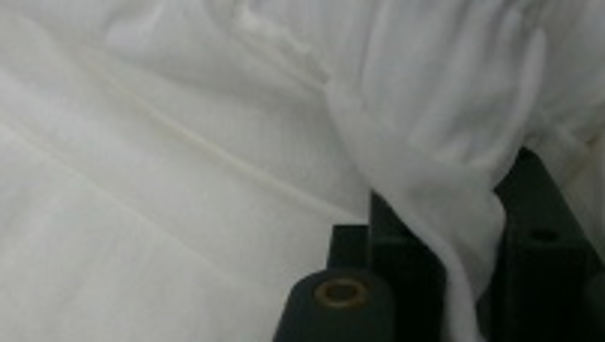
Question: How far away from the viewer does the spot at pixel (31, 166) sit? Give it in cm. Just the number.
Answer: 18

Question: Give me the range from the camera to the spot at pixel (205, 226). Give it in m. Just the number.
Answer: 0.15

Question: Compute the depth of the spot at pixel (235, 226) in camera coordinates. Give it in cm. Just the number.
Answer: 14

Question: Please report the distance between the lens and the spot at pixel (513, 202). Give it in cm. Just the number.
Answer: 8

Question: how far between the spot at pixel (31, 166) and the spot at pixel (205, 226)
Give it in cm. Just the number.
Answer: 6

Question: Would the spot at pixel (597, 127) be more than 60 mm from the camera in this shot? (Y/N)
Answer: Y.

